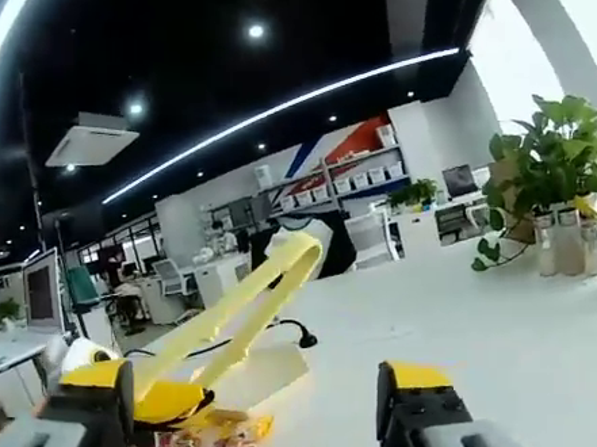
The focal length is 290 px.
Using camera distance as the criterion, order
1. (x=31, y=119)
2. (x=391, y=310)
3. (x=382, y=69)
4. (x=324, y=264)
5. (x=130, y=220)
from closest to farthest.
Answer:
1. (x=391, y=310)
2. (x=324, y=264)
3. (x=31, y=119)
4. (x=382, y=69)
5. (x=130, y=220)

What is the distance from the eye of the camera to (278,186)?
5.22 m

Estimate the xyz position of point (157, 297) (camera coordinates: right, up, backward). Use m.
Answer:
(-2.078, -1.104, -3.774)

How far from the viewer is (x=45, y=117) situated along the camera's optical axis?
204.4 centimetres

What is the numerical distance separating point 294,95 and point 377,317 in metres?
3.89

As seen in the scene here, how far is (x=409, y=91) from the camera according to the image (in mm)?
4478

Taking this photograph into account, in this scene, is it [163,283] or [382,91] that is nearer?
[163,283]

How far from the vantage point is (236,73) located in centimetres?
298.7

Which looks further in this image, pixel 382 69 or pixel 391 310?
pixel 382 69

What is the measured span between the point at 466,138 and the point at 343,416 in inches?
204.89

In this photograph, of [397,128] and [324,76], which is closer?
[324,76]

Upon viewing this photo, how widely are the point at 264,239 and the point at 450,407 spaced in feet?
4.15

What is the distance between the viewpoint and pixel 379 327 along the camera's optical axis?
518mm

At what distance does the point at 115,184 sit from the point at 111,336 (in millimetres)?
3699

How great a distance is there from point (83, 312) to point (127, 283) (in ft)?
8.61

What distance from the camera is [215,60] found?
2.62 m

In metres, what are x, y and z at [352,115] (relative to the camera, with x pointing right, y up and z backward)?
(1.027, 1.947, -4.876)

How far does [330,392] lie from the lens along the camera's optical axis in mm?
344

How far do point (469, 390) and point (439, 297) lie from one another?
330mm

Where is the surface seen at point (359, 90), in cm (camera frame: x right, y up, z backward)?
(104.5, 214.8, -420.2)

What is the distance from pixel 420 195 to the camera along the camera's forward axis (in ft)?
9.58

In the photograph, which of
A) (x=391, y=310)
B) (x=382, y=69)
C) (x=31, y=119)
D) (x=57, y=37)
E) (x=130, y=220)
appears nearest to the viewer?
(x=391, y=310)

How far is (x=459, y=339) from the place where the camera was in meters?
0.37
